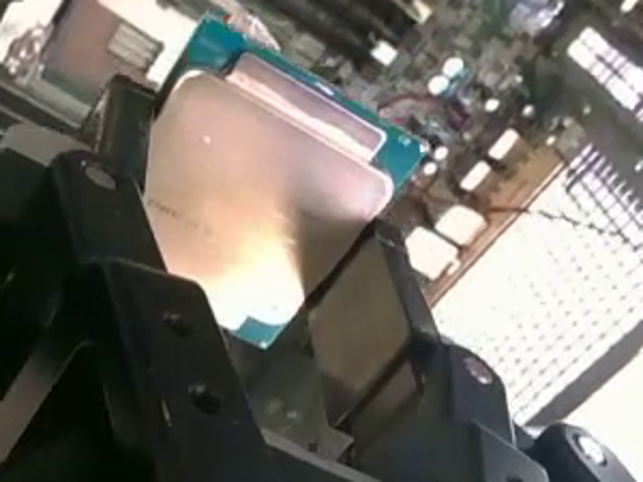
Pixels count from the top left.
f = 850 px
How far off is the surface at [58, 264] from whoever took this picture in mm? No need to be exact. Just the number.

95

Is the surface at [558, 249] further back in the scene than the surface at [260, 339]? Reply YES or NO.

YES.

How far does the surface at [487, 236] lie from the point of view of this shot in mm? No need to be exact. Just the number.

361

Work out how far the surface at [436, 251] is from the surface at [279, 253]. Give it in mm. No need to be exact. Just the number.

230

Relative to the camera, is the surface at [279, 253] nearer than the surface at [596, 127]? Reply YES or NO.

YES.

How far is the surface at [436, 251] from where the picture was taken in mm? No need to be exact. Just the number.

369

